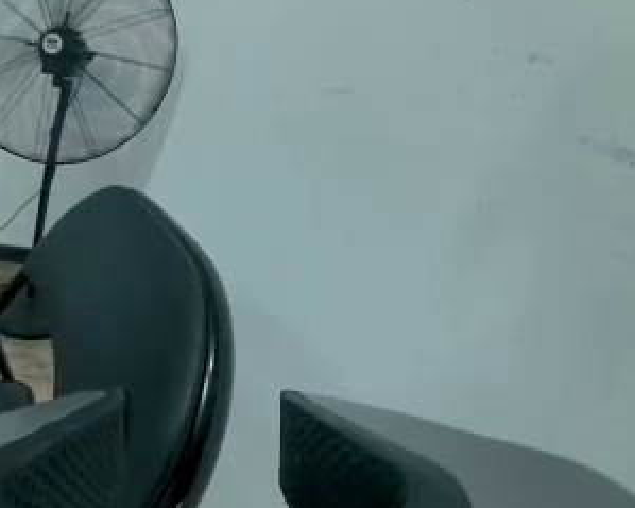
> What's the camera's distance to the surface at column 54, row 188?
about 113.5 centimetres
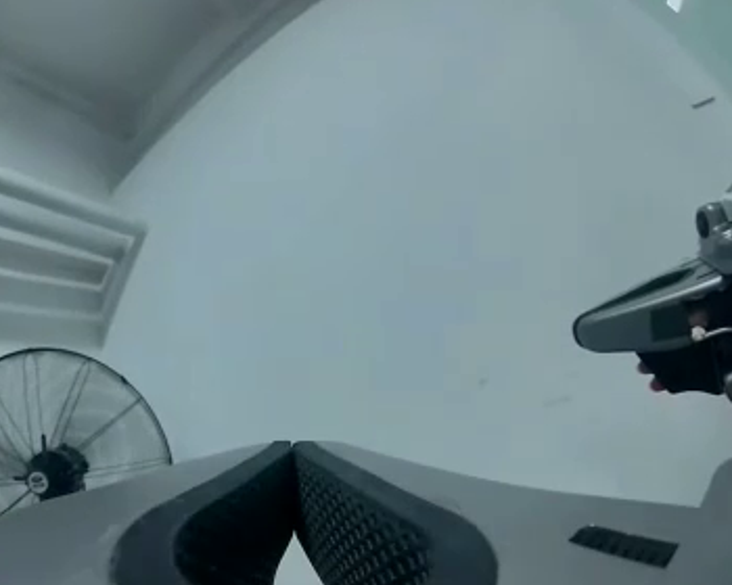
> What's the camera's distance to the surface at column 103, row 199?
about 132.0 centimetres
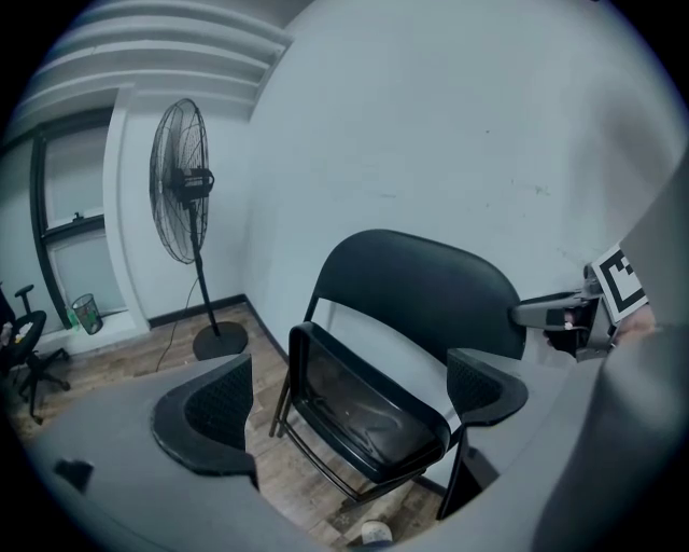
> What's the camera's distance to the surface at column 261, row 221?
about 80.7 centimetres
